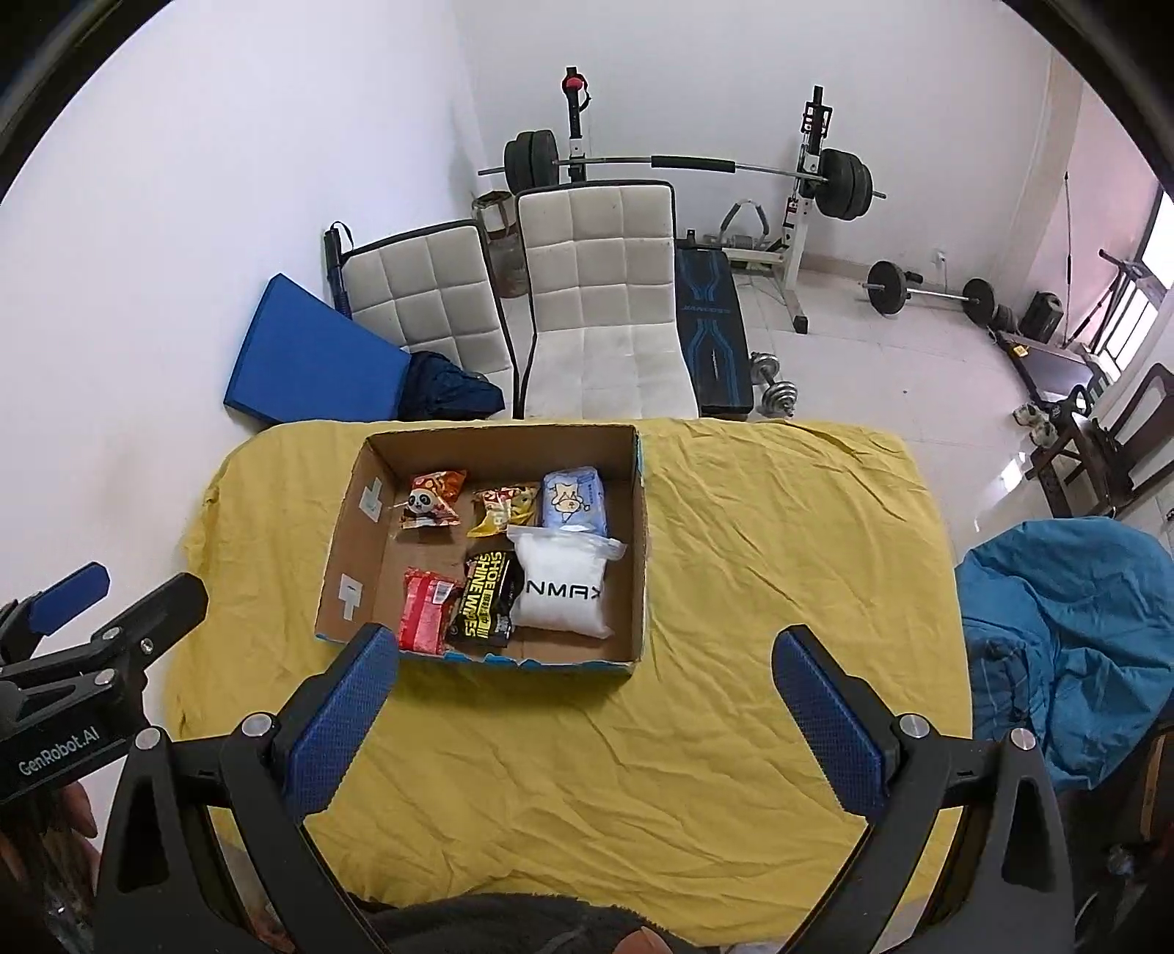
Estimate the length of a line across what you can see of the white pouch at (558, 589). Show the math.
Physical size ≈ 10.2 cm
Opposite edges: (553, 629), (567, 531)
Apparent size = √((567 − 553)² + (629 − 531)²) = 99 px
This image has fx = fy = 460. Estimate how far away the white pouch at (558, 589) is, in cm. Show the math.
Depth = focal length × physical size ÷ apparent size = 460 × 10.2 ÷ 99 = 47.4 cm
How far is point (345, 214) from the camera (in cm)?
89.2
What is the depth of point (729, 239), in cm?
189.1
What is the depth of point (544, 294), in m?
1.122
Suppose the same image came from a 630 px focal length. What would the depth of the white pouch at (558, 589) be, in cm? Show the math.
Depth = focal length × physical size ÷ apparent size = 630 × 10.2 ÷ 99 = 64.9 cm
